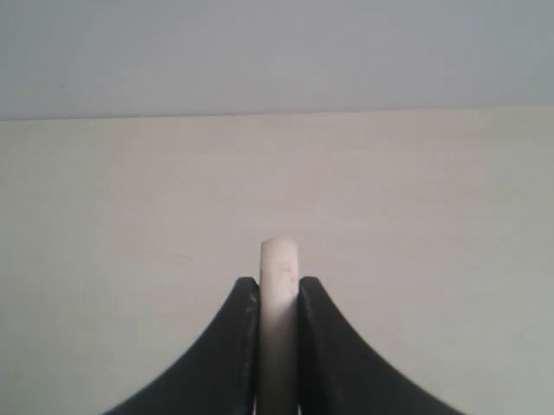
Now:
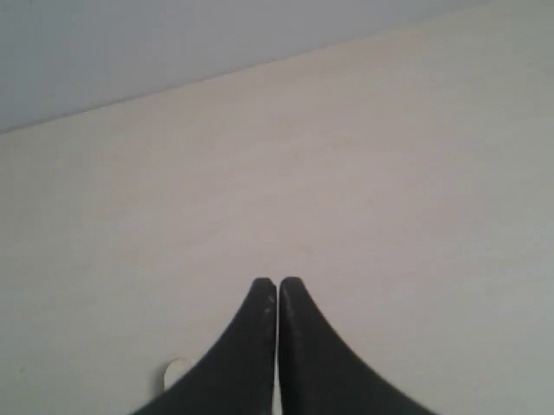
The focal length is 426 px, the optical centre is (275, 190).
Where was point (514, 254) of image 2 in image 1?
out of view
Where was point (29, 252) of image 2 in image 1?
[89, 287]
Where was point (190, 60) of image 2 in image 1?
[310, 91]
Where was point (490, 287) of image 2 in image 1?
out of view
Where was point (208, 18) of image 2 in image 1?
[348, 50]
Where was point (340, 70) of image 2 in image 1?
[492, 138]
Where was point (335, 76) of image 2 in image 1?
[484, 145]
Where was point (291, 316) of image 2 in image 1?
on the gripper
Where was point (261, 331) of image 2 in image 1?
on the gripper
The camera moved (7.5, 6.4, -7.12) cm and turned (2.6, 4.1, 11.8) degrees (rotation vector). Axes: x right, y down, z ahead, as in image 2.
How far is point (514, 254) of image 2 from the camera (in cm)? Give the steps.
Same point in image 1: out of view, so can't triangulate
Depth by eye ≈ 30.0 cm
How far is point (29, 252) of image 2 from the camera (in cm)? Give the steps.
Same point in image 1: (89, 287)
Lens distortion: small
Corrected for the turn = (89, 287) rotated by (-2.6, -4.1, -11.8) degrees = (76, 352)
Disparity in y = 352 - 252 = 100 px
Pixels from centre = 352 - 190 = 162 px
Depth = (focal length · move down - pixels from centre · move ahead) / disparity = (426 · 6.4 - 162 · (-7.12)) / 100 = (2726.4 - (-1153.44)) / 100 = 3879.84 / 100 = 38.8 cm
